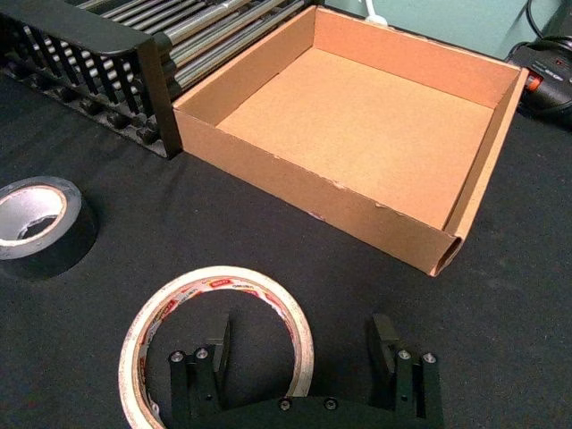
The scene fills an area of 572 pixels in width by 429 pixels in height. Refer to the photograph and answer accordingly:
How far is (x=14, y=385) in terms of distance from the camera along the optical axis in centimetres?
16.6

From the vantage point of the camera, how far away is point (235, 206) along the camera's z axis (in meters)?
0.24

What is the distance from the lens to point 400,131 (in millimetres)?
287

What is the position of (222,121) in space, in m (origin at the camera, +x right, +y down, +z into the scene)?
(-0.054, -0.081, 0.288)

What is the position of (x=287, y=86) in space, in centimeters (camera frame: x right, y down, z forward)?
(-0.1, -12.3, 32.2)

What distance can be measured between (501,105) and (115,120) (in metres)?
0.31

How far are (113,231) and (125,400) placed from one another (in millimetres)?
106

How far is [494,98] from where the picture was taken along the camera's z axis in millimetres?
306

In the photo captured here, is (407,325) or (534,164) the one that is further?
(534,164)

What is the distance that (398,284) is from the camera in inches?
8.02

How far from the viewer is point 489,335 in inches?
7.34

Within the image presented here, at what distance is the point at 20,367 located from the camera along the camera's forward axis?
6.72 inches

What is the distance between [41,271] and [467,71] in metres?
0.35

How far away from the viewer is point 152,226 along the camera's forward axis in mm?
224

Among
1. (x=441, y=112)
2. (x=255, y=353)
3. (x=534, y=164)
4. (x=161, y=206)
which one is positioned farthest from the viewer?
(x=441, y=112)

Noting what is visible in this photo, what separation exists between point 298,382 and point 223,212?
11.5cm

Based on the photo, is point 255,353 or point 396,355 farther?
point 255,353

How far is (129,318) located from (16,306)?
0.207 ft

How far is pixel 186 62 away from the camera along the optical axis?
0.24m

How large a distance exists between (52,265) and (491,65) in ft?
1.16

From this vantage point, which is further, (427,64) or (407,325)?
(427,64)

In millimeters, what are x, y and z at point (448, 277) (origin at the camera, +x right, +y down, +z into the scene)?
(95, 34, 208)

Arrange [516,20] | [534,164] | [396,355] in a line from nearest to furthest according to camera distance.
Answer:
[396,355], [534,164], [516,20]
